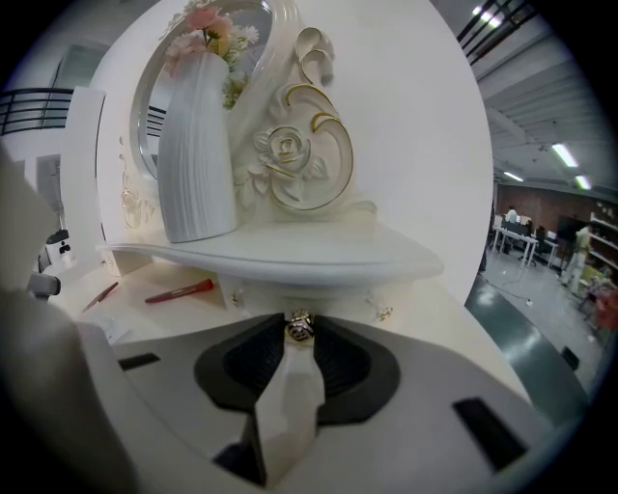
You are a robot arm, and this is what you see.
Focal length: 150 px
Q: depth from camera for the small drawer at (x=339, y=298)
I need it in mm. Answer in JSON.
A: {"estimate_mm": 103}
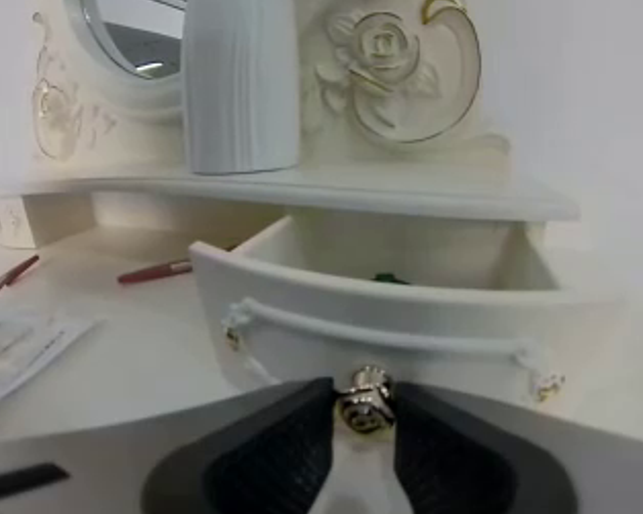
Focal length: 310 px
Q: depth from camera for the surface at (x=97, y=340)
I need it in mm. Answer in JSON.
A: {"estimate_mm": 194}
